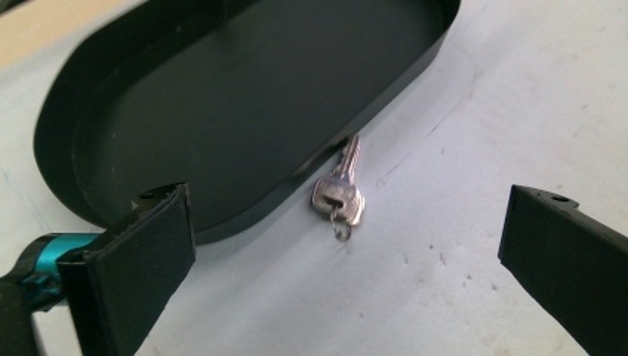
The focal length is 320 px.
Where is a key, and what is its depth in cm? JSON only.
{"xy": [339, 195], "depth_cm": 18.7}
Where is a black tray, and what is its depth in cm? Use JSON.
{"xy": [222, 111], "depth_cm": 21.2}
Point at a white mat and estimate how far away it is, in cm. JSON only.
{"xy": [474, 134], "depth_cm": 21.4}
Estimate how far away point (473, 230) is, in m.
0.188
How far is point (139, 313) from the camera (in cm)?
6.7
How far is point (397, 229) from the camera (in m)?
0.187
